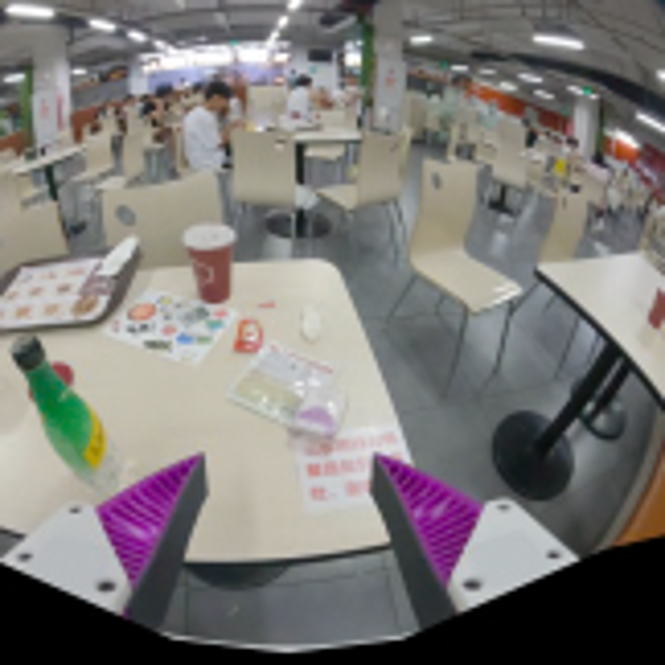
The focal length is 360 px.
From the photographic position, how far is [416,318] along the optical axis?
192.6cm

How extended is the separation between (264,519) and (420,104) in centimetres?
723.2

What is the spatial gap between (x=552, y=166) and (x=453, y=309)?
3.617m

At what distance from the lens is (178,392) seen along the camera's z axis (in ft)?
1.528

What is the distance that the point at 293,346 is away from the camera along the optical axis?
1.845 feet

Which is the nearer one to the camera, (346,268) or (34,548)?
(34,548)

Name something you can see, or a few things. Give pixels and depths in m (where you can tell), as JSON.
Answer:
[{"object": "patterned tray", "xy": [55, 293], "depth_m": 0.597}, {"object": "pink cap", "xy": [63, 375]}, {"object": "red cup", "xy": [211, 260], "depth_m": 0.564}, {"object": "round beige table", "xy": [231, 424], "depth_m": 0.437}]

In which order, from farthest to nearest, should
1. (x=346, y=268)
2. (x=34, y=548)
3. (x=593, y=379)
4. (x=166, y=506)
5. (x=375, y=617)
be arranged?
(x=346, y=268) > (x=593, y=379) > (x=375, y=617) > (x=166, y=506) > (x=34, y=548)

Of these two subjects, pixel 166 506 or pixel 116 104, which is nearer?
pixel 166 506

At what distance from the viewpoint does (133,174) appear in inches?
90.52

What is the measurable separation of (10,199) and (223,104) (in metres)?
1.691

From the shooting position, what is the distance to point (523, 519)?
8.4 centimetres

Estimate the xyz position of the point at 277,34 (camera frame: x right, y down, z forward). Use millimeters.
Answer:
(-893, -6028, 5289)

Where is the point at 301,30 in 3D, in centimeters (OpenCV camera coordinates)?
(-39.1, -615.6, 532.5)

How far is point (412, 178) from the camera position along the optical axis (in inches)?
163.13

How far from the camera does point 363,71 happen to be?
5340 millimetres

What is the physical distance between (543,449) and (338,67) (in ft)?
25.229

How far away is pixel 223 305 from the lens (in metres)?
0.625
